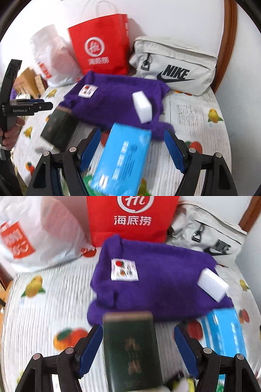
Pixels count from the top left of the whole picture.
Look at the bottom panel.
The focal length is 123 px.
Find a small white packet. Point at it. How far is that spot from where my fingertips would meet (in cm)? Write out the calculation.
Where the fingertips would meet: pixel (138, 326), depth ≈ 13.1 cm
Small white packet: pixel (124, 270), depth ≈ 28.5 cm
Forward = object depth - fingertip depth = 28.5 - 13.1 = 15.4 cm
Right of the fingertips ≈ -3.4 cm
Down from the fingertips ≈ -9.1 cm
Straight-line distance = √(forward² + right² + down²) = √(15.4² + (-3.4)² + (-9.1)²) = 18.2 cm
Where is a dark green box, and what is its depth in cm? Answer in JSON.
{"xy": [130, 351], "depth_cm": 15.5}
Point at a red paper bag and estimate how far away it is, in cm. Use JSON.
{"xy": [132, 199], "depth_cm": 22.1}
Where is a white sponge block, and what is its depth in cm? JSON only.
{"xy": [213, 284], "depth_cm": 27.4}
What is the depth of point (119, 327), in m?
0.170
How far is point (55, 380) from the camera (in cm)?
15.1
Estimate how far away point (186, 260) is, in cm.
35.3
